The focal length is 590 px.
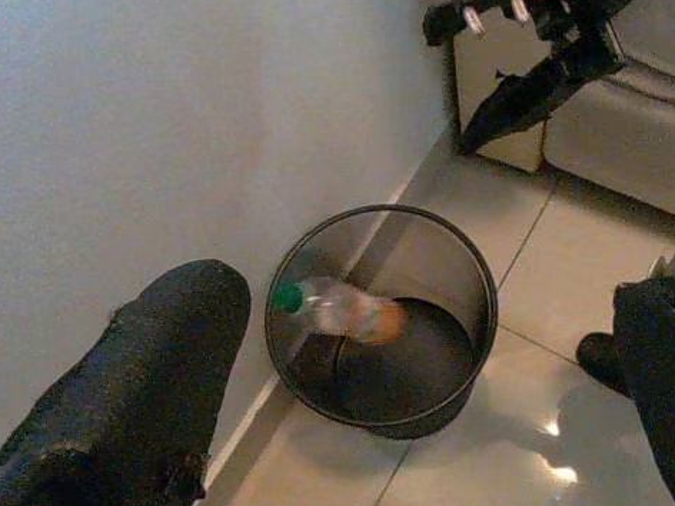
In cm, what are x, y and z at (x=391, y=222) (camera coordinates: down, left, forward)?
(-4.0, -7.1, 75.8)

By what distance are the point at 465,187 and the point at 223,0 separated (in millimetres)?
553

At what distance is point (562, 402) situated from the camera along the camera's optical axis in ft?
2.53

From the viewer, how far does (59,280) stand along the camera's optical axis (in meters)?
0.42

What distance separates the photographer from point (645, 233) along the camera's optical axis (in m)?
0.83

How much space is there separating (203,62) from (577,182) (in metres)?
0.64

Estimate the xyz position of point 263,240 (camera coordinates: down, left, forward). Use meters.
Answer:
(-0.013, 0.075, 0.612)

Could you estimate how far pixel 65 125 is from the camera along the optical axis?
0.38m

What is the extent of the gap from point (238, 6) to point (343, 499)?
615 millimetres

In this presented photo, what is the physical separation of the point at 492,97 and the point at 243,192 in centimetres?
31.2

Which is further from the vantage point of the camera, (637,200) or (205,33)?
(637,200)

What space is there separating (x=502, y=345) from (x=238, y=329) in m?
0.76

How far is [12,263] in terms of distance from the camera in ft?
1.27

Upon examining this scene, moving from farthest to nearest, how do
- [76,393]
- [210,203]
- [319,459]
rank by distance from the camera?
[319,459] > [210,203] > [76,393]

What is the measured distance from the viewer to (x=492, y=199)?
894 mm

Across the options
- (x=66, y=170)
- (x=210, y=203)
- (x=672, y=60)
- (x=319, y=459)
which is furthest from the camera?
(x=319, y=459)

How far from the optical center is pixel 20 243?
0.39m

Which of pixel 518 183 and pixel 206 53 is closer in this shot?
pixel 206 53

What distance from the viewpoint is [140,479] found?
0.225 feet

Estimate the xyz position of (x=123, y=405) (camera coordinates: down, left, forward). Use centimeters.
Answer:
(1.7, 2.3, 6.6)

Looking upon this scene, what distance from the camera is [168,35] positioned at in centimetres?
41.5

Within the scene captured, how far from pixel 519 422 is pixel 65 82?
2.178 ft

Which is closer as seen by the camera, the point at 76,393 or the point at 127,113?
the point at 76,393
